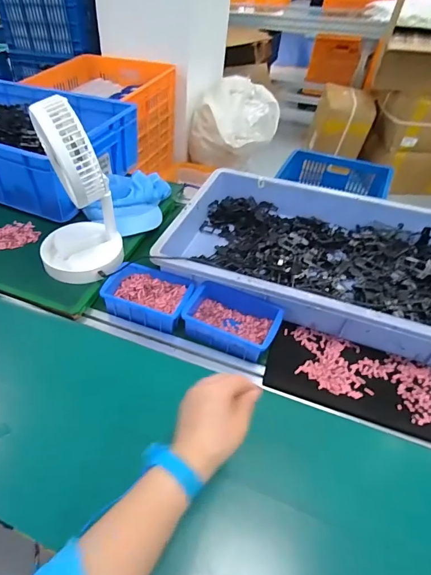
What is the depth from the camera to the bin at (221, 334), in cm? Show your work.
Edge pixels: (187, 305), (273, 340)
Actual size across the view ≈ 15.6 cm
Size in the image = sqrt((273 - 187)^2 + (340 - 305)^2) = 93 px
Focal length ≈ 360 px
Distance from the camera = focal length * actual size / size in the image = 360 * 15.6 / 93 = 60.4 cm
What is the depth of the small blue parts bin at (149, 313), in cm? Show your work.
Edge pixels: (104, 281), (183, 308)
Actual size across the view ≈ 15.3 cm
Size in the image = sqrt((183 - 104)^2 + (308 - 281)^2) = 83 px
Distance from the camera = focal length * actual size / size in the image = 360 * 15.3 / 83 = 66.4 cm
